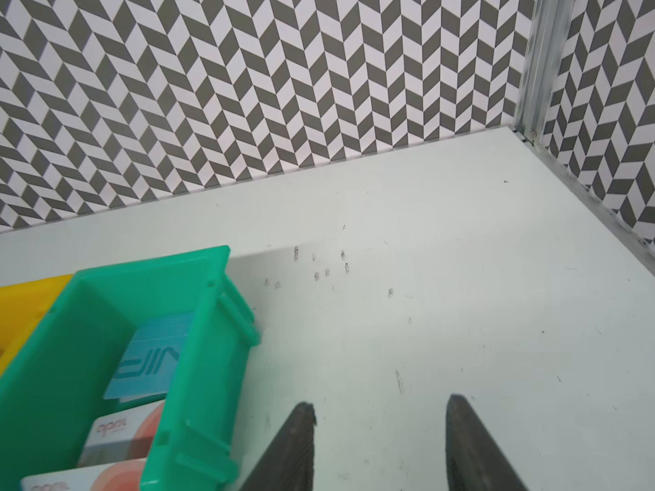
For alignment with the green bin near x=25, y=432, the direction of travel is left.
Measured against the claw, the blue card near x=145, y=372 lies left.
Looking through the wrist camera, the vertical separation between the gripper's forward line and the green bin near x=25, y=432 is 9.2 cm down.
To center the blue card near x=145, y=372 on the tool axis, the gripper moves 16.9 cm left and 10.8 cm down.
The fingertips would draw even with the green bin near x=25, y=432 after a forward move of 5.5 cm.
